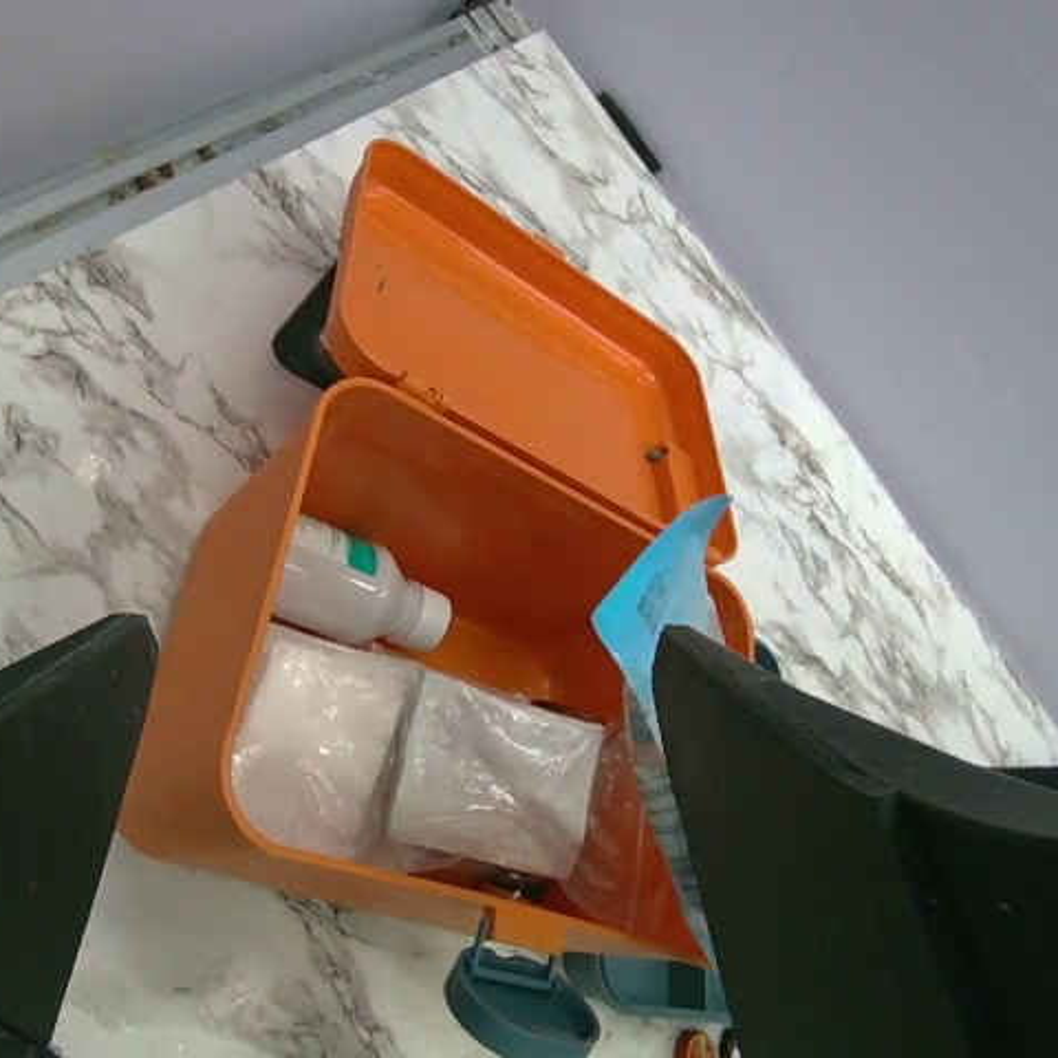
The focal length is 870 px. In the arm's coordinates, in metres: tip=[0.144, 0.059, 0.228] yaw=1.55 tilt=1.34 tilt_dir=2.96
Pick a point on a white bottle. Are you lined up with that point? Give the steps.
White bottle: at (344, 589)
Going straight down, the gripper lands at: (76, 792)
Offset right in the picture: about 0.083 m
Offset up in the picture: about 0.083 m
Picture right, in the arm's axes = (cos(yaw), sin(yaw)) = (cos(1.55), sin(1.55)) = (0.021, 1.000)
Picture up, in the arm's axes = (-sin(yaw), cos(yaw)) = (-1.000, 0.021)
Move = offset right * picture right + offset up * picture up = 0.083 * (0.021, 1.000) + 0.083 * (-1.000, 0.021) = (-0.081, 0.085) m
Target = tip + move = (0.144, 0.059) + (-0.081, 0.085) = (0.063, 0.144) m
Length of the move = sqrt((-0.081)^2 + 0.085^2) = 0.117 m
Lined up (within 0.02 m)? 0.117 >= 0.02, so no
